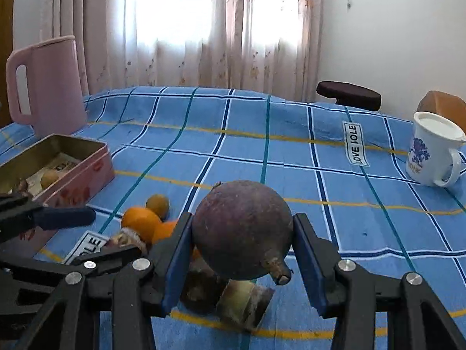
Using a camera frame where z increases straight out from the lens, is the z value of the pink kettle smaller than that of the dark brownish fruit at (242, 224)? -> no
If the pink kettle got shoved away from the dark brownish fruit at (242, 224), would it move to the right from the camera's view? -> no
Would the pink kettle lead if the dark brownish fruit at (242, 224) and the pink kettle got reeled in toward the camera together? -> no
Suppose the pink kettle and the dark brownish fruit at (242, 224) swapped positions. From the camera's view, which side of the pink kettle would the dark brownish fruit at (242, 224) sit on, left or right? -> left
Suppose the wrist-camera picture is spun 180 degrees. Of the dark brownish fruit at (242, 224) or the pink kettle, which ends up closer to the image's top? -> the dark brownish fruit
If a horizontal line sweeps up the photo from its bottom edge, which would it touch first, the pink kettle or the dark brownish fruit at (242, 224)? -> the dark brownish fruit
